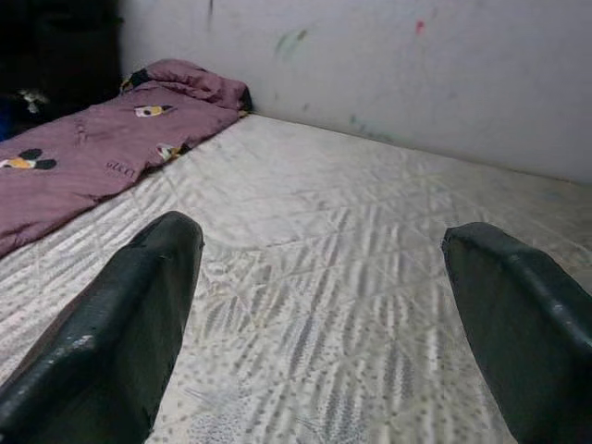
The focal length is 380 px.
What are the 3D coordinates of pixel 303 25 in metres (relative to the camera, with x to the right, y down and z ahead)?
(0.027, -0.650, 1.273)

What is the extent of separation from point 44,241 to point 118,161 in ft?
1.02

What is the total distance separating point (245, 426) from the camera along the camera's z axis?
17.94 inches

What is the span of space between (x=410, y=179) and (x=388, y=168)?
3.17 inches

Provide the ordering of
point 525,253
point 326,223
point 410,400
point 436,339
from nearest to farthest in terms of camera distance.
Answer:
1. point 525,253
2. point 410,400
3. point 436,339
4. point 326,223

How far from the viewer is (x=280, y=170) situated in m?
1.06

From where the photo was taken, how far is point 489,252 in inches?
3.20

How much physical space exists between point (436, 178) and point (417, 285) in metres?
0.52

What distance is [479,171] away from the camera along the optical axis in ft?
4.01

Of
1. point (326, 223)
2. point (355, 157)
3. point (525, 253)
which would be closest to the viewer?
point (525, 253)

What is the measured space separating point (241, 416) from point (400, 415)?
20.5 cm

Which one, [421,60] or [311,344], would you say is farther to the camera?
[421,60]

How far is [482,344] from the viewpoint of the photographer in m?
0.09

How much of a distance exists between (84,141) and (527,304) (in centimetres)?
115.5

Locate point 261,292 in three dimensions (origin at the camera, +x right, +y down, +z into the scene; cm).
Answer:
(-5.9, 12.9, 64.9)

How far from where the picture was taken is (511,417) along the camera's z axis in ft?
0.25

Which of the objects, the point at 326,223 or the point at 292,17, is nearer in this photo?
the point at 326,223

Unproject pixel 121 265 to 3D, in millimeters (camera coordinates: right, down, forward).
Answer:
(-32, 9, 68)

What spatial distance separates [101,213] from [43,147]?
0.35m

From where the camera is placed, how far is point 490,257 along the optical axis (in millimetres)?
80

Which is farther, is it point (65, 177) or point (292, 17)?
point (292, 17)

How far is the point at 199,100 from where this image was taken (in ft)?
4.49

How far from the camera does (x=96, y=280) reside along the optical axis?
0.07 meters
